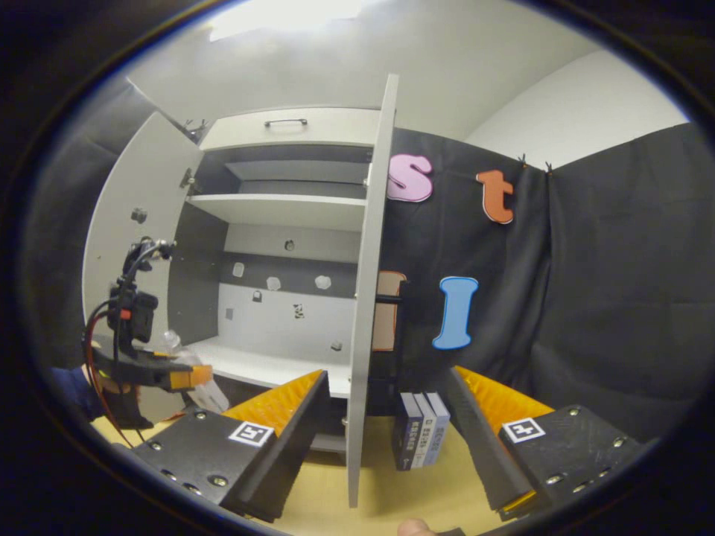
Along the camera's viewing axis, the surface at (573, 249) is 61.7 cm out.
The surface at (231, 253) appears at a camera distance of 75.4 cm.
Straight-line distance, the surface at (299, 353) to the surface at (410, 429): 45.2 cm.
In the real scene, the surface at (231, 253) and the surface at (328, 365) are separated by 54.0 cm, point to point.
Between the surface at (328, 365) and the surface at (410, 429), the one that comes first in depth is the surface at (410, 429).
